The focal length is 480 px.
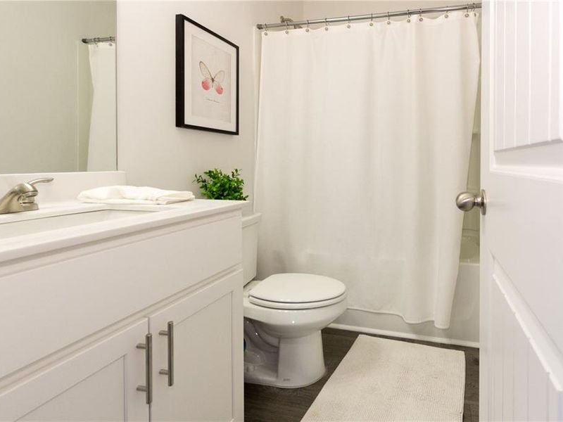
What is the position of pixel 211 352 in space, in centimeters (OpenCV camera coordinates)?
(-21, 42, 143)

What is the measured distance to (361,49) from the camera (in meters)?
2.64

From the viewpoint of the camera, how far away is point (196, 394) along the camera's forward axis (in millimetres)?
1348

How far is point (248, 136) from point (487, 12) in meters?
1.87

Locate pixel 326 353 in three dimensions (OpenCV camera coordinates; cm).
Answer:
(23, 74, 249)

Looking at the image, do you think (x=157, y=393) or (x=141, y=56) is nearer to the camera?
(x=157, y=393)

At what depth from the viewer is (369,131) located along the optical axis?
8.75 feet

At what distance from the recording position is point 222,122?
2.40 meters

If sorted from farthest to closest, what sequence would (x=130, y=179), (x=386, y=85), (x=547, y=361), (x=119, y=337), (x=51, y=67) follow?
(x=386, y=85)
(x=130, y=179)
(x=51, y=67)
(x=119, y=337)
(x=547, y=361)

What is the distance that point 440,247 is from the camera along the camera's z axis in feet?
8.36

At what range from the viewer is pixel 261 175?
9.37 feet

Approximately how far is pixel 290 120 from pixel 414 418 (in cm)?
168

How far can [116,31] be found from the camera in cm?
170

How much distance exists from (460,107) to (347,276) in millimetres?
1097

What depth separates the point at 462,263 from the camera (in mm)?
2614

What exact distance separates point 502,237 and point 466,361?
71.3 inches

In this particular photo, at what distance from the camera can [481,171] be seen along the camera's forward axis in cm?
114

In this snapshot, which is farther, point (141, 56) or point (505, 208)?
point (141, 56)

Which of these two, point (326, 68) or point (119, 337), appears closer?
point (119, 337)

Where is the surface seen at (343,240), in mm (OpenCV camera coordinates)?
(351, 171, 2760)

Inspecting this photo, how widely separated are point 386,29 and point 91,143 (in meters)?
1.73

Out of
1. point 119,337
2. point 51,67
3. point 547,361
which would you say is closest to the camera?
point 547,361

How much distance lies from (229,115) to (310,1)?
1.73m
